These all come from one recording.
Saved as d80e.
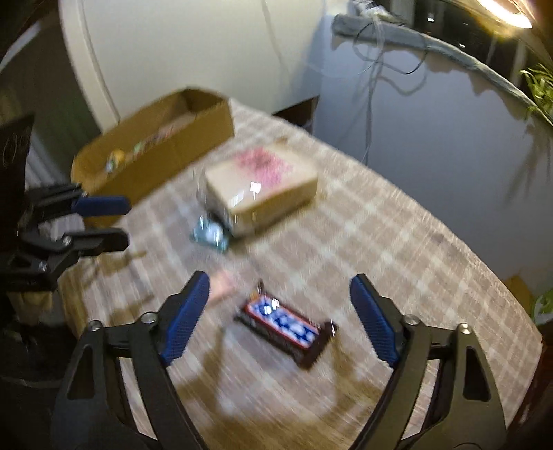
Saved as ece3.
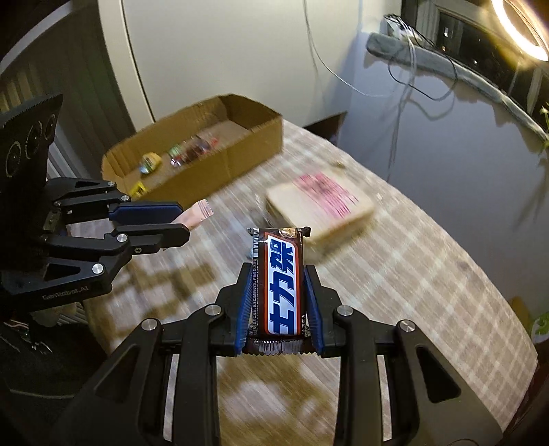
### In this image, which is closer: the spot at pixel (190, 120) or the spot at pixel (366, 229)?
The spot at pixel (366, 229)

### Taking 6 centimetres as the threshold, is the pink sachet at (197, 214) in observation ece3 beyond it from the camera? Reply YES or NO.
YES

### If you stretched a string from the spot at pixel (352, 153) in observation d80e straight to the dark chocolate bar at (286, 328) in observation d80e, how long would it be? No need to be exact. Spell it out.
Seventy-two centimetres

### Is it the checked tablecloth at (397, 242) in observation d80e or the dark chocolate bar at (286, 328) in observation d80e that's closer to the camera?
The dark chocolate bar

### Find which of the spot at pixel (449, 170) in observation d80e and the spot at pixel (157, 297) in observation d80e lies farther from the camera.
The spot at pixel (449, 170) in observation d80e

